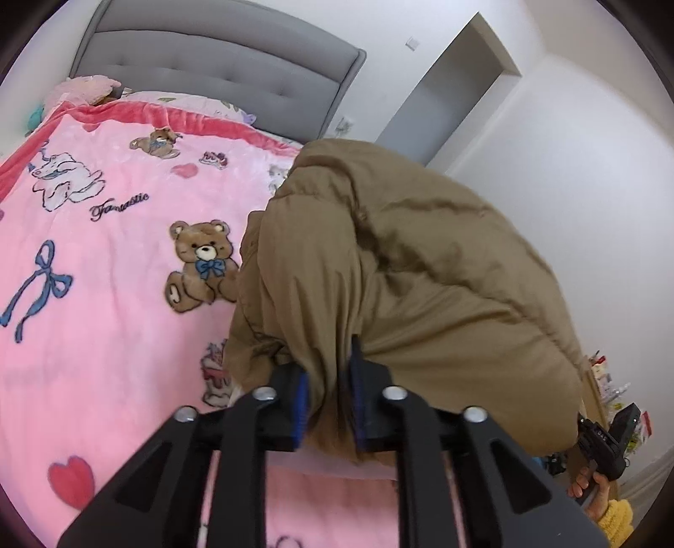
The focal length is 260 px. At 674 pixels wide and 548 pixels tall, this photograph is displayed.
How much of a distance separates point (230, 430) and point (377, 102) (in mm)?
1796

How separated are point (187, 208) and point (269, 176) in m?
0.330

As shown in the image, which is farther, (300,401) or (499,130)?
(499,130)

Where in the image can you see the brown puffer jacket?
[405,287]

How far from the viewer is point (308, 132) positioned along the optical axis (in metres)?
1.225

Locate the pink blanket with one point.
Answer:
(105, 261)

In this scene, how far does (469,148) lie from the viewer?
164.1cm

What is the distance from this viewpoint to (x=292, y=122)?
114.1cm

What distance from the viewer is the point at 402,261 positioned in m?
0.138

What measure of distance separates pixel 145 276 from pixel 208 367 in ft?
0.609

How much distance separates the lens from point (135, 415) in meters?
0.214

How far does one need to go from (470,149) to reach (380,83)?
0.892m

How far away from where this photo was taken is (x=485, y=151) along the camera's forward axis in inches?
60.59

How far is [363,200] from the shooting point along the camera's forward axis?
0.471 ft

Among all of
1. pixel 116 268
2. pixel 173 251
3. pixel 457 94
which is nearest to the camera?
pixel 116 268

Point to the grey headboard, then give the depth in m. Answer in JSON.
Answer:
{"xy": [219, 76], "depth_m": 0.830}

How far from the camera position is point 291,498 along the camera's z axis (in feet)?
0.794

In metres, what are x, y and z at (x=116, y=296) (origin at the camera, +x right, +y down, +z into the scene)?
(-0.331, 0.022, 0.291)

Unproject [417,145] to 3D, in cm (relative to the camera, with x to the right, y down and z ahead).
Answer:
(91.9, -152.0, 250.5)

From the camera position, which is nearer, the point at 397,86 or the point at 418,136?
the point at 397,86
